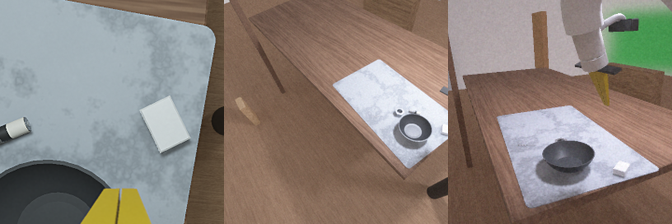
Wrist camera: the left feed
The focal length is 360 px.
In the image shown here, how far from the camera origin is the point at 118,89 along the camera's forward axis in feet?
1.112

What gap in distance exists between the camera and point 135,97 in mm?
337

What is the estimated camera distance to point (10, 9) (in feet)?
1.157

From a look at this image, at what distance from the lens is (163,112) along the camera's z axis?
31.7 cm

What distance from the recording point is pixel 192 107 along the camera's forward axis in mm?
331
